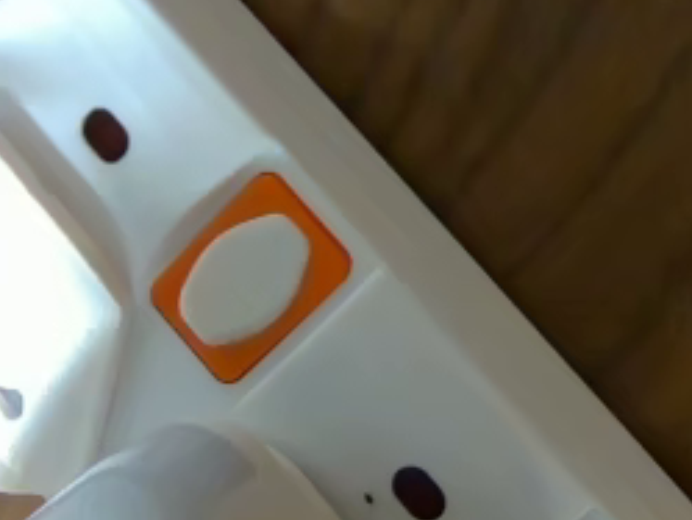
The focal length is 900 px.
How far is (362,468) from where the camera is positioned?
0.332 ft

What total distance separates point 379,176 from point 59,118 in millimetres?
37

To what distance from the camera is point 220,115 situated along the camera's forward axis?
0.349ft

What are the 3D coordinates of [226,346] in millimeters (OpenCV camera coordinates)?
(-13, 10, 107)

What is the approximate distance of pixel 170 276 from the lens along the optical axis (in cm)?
10.9

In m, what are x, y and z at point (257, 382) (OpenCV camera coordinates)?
(-0.010, 0.014, 0.106)

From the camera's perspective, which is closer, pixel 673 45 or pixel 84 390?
pixel 673 45

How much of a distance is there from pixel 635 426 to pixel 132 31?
75mm

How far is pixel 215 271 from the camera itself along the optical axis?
0.107 m

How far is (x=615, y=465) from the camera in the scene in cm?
10.0

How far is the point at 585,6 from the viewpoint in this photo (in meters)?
0.099

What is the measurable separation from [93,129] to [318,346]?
0.120 feet

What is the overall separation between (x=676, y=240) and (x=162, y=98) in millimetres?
61

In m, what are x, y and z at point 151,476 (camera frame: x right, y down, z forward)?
(-0.018, 0.020, 0.085)

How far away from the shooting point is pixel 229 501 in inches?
3.31

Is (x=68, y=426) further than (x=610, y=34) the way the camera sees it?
Yes

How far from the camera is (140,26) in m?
0.109

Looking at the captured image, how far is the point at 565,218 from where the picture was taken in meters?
0.106

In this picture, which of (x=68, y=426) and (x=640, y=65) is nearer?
(x=640, y=65)

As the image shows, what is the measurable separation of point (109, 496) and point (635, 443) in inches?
2.37

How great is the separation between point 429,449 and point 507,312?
0.80 inches
